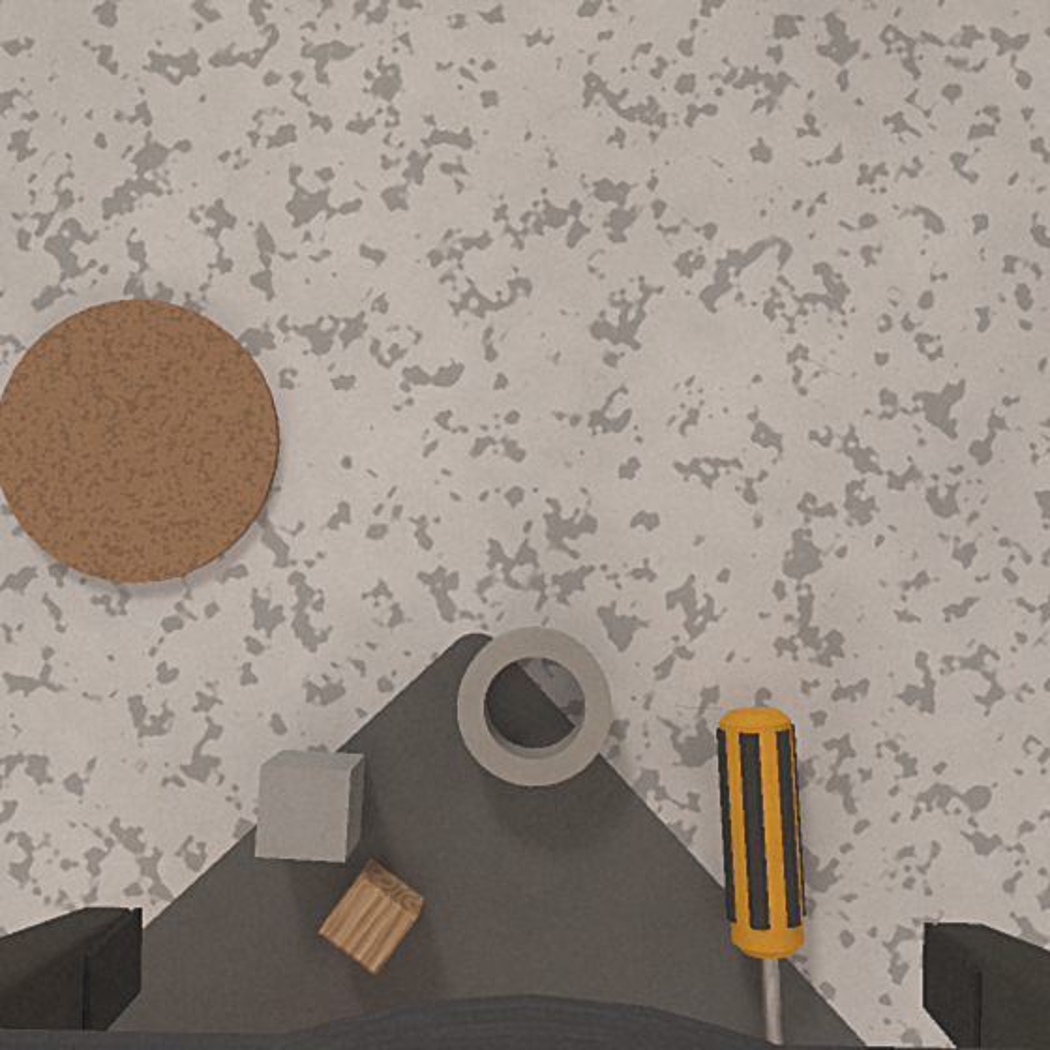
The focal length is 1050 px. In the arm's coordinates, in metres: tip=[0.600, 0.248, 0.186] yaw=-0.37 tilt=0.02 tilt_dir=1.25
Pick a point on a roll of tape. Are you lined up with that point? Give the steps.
Roll of tape: at (512, 754)
Going straight down, the gripper lands at: (534, 714)
Offset right in the picture: about -0.006 m
Offset up in the picture: about -0.010 m
Picture right, in the arm's axes = (cos(yaw), sin(yaw)) = (cos(-0.37), sin(-0.37)) = (0.932, -0.362)
Picture up, in the arm's axes = (-sin(yaw), cos(yaw)) = (0.362, 0.932)
Move = offset right * picture right + offset up * picture up = -0.006 * (0.932, -0.362) + (-0.010) * (0.362, 0.932) = (-0.009, -0.007) m
Goal = tip + move = (0.600, 0.248) + (-0.009, -0.007) = (0.591, 0.241) m
Distance to move = sqrt((-0.009)^2 + (-0.007)^2) = 0.011 m
Lined up (within 0.02 m)? 0.011 < 0.02, so yes
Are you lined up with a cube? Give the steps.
Cube: at (310, 805)
Going straight down, the gripper lands at: (534, 714)
Offset right in the picture: about -0.067 m
Offset up in the picture: about -0.025 m
Picture right, in the arm's axes = (cos(yaw), sin(yaw)) = (cos(-0.37), sin(-0.37)) = (0.932, -0.362)
Picture up, in the arm's axes = (-sin(yaw), cos(yaw)) = (0.362, 0.932)
Move = offset right * picture right + offset up * picture up = -0.067 * (0.932, -0.362) + (-0.025) * (0.362, 0.932) = (-0.071, 0.001) m
Goal = tip + move = (0.600, 0.248) + (-0.071, 0.001) = (0.529, 0.249) m
Distance to move = sqrt((-0.071)^2 + 0.001^2) = 0.071 m
Lined up (within 0.02 m)? 0.071 >= 0.02, so no
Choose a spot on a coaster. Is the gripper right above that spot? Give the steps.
Coaster: at (137, 441)
Going straight down, the gripper lands at: (534, 714)
Offset right in the picture: about -0.132 m
Offset up in the picture: about 0.088 m
Picture right, in the arm's axes = (cos(yaw), sin(yaw)) = (cos(-0.37), sin(-0.37)) = (0.932, -0.362)
Picture up, in the arm's axes = (-sin(yaw), cos(yaw)) = (0.362, 0.932)
Move = offset right * picture right + offset up * picture up = -0.132 * (0.932, -0.362) + 0.088 * (0.362, 0.932) = (-0.091, 0.130) m
Goal = tip + move = (0.600, 0.248) + (-0.091, 0.130) = (0.509, 0.378) m
Distance to move = sqrt((-0.091)^2 + 0.130^2) = 0.159 m
Lined up (within 0.02 m)? 0.159 >= 0.02, so no
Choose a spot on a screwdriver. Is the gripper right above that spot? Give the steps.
Screwdriver: at (762, 844)
Going straight down, the gripper lands at: (534, 714)
Offset right in the picture: about 0.070 m
Offset up in the picture: about -0.035 m
Picture right, in the arm's axes = (cos(yaw), sin(yaw)) = (cos(-0.37), sin(-0.37)) = (0.932, -0.362)
Picture up, in the arm's axes = (-sin(yaw), cos(yaw)) = (0.362, 0.932)
Move = offset right * picture right + offset up * picture up = 0.070 * (0.932, -0.362) + (-0.035) * (0.362, 0.932) = (0.053, -0.058) m
Goal = tip + move = (0.600, 0.248) + (0.053, -0.058) = (0.653, 0.190) m
Distance to move = sqrt(0.053^2 + (-0.058)^2) = 0.079 m
Lined up (within 0.02 m)? 0.079 >= 0.02, so no
